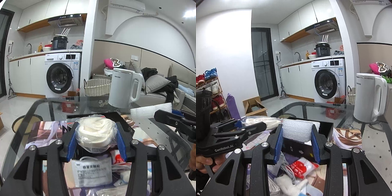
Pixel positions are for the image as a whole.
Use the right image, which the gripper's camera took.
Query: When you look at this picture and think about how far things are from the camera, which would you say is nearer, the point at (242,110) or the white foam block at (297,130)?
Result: white foam block at (297,130)
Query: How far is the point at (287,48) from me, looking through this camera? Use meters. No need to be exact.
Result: 2.6
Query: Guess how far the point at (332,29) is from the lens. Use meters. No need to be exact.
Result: 1.5
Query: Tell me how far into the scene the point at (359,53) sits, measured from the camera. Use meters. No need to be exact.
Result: 1.3
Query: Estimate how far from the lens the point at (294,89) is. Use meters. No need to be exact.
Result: 2.3
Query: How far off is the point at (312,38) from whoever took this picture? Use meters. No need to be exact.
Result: 2.0
